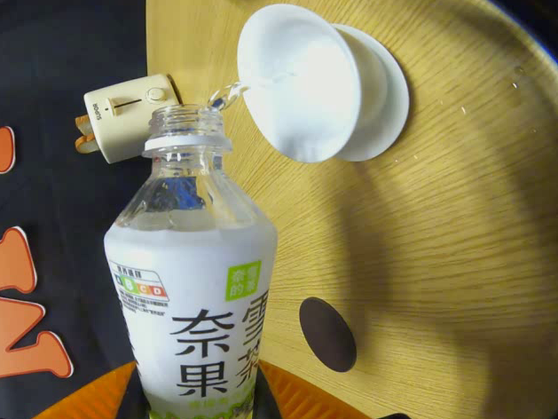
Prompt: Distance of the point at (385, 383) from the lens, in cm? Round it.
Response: Roughly 21 cm

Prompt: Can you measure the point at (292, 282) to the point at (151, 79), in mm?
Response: Roughly 433 mm

